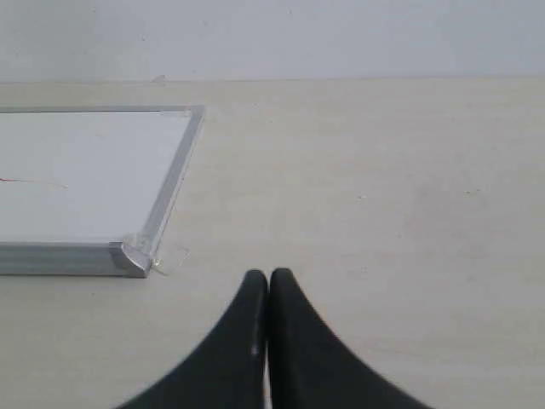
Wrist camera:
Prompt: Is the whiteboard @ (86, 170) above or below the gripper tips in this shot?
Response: The whiteboard @ (86, 170) appears above the gripper tips in the shot.

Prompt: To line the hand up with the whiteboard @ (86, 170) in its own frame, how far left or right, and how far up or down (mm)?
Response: It's 205 mm to the left and 77 mm down in the gripper's frame.

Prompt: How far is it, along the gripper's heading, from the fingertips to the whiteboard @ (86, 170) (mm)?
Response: Looks like 356 mm.

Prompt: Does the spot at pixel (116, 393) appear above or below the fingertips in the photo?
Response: In the photo, the spot at pixel (116, 393) is below the fingertips.

